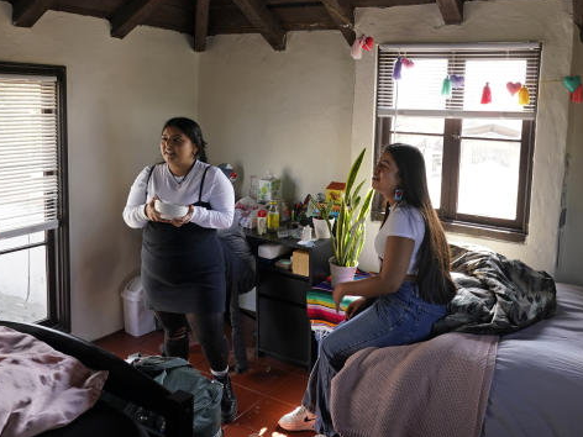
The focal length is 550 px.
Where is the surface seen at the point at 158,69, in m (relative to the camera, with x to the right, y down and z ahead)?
(-0.99, -1.14, 4.20)

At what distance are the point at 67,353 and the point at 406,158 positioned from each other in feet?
5.14

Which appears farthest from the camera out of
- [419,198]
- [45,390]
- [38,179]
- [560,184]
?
[38,179]

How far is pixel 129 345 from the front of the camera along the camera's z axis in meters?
4.10

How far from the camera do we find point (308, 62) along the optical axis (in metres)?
3.95

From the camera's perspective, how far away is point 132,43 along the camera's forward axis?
3981mm

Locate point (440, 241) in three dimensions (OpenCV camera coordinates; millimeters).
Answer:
(678, 99, 2478)

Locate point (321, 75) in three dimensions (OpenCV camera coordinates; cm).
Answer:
(23, -103, 391)

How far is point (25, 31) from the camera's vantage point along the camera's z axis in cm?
339

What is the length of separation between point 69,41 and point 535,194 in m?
3.07

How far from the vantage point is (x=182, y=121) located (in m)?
3.06

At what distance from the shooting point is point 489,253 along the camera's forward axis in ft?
9.85

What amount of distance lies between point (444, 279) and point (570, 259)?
3.99ft

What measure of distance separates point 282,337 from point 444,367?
1.66 m

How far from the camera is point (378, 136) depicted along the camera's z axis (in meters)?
3.64

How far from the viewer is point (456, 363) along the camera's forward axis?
2.29 metres

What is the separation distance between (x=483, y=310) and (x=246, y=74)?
103 inches

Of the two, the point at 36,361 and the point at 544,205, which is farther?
the point at 544,205

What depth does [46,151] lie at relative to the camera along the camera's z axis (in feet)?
12.1

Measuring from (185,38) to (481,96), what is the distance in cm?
238

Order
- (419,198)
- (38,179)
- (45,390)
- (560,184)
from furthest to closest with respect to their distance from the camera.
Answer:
(38,179) → (560,184) → (419,198) → (45,390)

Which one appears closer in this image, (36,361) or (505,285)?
(36,361)
